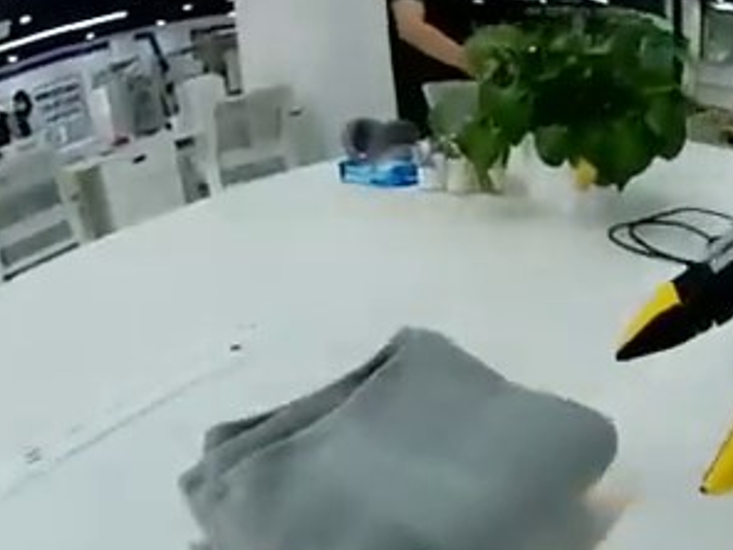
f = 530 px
How far back from the lens is the spot at (558, 75)? No need to be exact.
Answer:
Close to 0.63 m.
From where this photo was taken, how far away is the spot at (281, 164)? No need to be exact.
Answer:
Estimated at 2.88 m.
Depth of the spot at (620, 405) from the viewer? No need to be exact.
Answer:
The camera is 0.33 m from the spot at (620, 405).
Is the spot at (541, 410) nearer to the point the photo was taken from than the spot at (78, 444)?
Answer:
Yes
Estimate the camera's range to the spot at (132, 78). No need to be exact.
Answer:
3.06 m.
Estimate how far the spot at (122, 504) lies from the spot at (281, 164) in the physical scene. No need to be exact.
Answer:
approx 2.72 m
